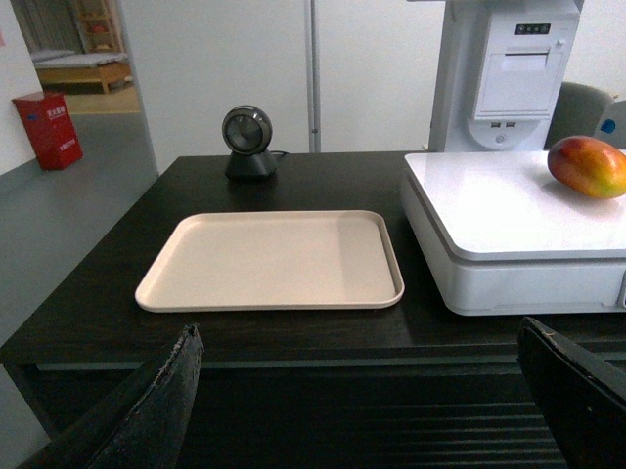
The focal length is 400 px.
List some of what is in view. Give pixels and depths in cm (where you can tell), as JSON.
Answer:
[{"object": "scale", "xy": [499, 209]}, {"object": "mango", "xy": [587, 166], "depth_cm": 42.7}]

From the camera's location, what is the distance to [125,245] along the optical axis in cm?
55.6

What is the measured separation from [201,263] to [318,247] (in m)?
0.15

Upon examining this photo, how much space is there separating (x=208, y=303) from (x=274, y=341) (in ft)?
0.32

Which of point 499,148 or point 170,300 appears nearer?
point 170,300

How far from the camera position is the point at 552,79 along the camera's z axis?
1.900 ft

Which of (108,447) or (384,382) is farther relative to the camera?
(384,382)

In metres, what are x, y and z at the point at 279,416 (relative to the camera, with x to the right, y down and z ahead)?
(-0.045, 0.183, 0.412)

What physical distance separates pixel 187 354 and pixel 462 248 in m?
0.32

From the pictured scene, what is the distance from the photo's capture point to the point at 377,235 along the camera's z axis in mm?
551

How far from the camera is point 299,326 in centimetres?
40.9

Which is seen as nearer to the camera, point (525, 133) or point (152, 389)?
point (152, 389)

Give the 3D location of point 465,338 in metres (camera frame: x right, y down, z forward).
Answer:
(0.140, 0.094, 0.387)

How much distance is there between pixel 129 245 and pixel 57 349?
0.640 ft

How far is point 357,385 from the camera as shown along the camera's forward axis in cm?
39.4

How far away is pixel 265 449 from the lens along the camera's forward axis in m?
0.43

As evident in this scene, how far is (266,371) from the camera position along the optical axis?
1.270ft

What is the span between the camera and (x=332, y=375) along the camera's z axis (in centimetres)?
38.9
